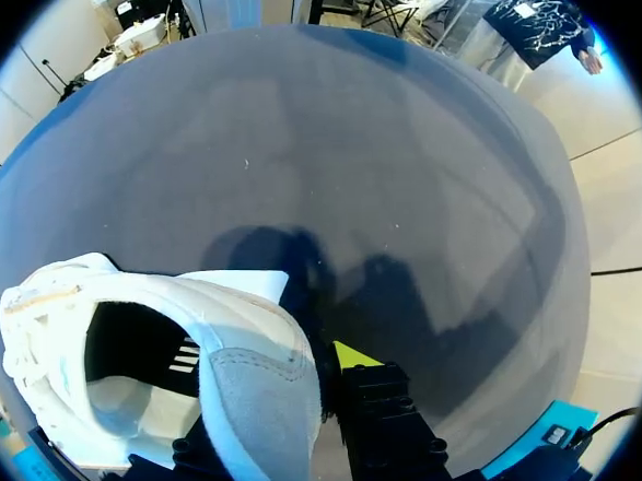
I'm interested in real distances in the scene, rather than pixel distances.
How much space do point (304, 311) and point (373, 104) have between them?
0.187 m

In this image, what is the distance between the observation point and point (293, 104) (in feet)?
0.561

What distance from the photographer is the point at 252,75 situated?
17.1cm

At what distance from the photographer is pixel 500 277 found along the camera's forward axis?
18.1cm

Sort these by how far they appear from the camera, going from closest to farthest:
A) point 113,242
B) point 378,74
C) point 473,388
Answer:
1. point 113,242
2. point 473,388
3. point 378,74

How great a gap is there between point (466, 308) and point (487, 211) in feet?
0.328

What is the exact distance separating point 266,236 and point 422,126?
0.179 meters

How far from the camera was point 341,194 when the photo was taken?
16.4 centimetres

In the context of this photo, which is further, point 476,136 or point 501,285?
point 476,136

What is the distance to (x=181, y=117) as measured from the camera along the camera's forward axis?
0.505 ft

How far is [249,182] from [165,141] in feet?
0.295

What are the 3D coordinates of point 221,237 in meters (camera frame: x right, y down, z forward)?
(-0.066, -0.002, 0.145)

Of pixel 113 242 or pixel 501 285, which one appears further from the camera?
pixel 501 285

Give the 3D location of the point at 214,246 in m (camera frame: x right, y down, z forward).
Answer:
(-0.071, 0.003, 0.143)

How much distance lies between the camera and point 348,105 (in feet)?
0.589

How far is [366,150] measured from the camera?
0.174 metres

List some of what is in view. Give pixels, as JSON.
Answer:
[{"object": "heel wall", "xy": [258, 413]}]

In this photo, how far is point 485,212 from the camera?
0.617ft
